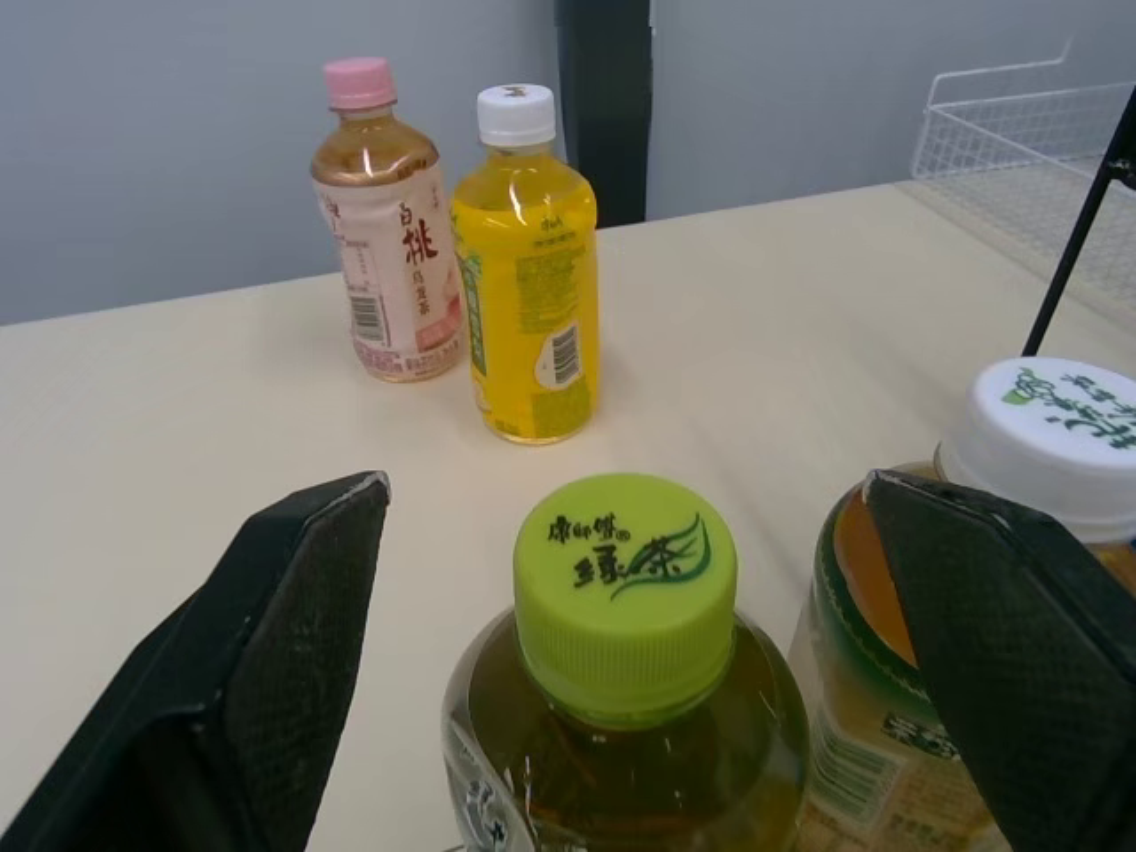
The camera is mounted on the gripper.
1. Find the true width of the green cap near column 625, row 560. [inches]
about 1.0 in
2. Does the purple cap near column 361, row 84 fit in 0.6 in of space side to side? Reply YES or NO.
NO
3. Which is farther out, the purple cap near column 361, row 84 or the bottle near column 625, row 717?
the purple cap
